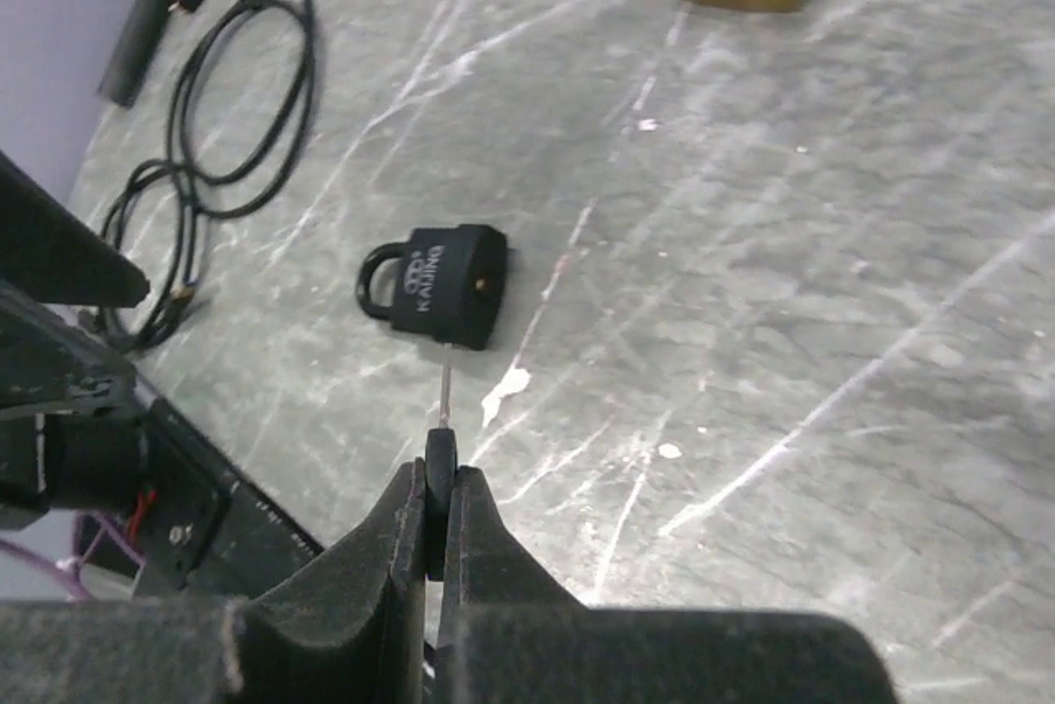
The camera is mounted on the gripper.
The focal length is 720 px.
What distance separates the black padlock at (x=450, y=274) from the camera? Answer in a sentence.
The distance from the camera to the black padlock at (x=450, y=274) is 12.8 inches.

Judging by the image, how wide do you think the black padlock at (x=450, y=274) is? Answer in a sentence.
To grasp the black padlock at (x=450, y=274), the gripper must open about 2.0 inches.

